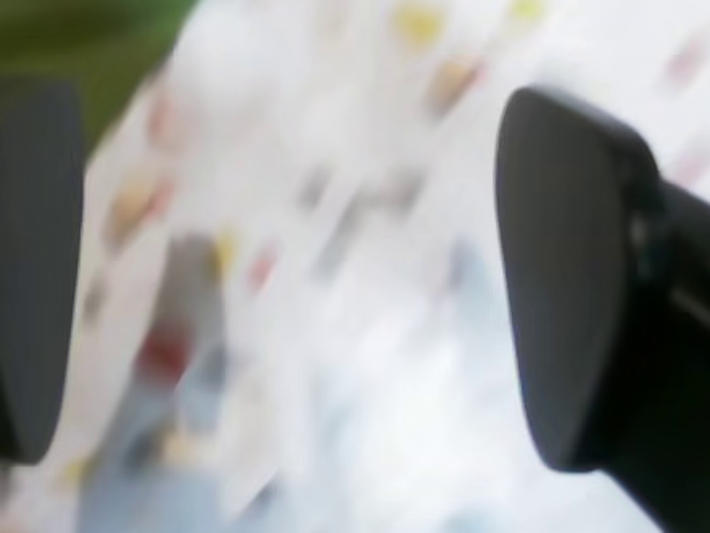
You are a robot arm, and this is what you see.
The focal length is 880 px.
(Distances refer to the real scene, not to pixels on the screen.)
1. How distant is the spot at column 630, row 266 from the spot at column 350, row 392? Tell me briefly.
Around 13.2 cm, point to point.
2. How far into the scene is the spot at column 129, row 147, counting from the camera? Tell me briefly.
20.0 cm or so.
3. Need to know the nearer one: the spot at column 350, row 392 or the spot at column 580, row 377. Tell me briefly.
The spot at column 580, row 377 is in front.
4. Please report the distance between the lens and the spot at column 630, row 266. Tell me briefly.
Around 8.3 cm.
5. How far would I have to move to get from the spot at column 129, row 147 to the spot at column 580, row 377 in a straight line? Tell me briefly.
I'd say 13.7 cm.
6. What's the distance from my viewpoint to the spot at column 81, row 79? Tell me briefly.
Roughly 19.8 cm.
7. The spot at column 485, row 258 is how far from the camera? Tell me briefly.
About 20.9 cm.
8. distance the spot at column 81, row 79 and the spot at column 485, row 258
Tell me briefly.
approx 10.3 cm
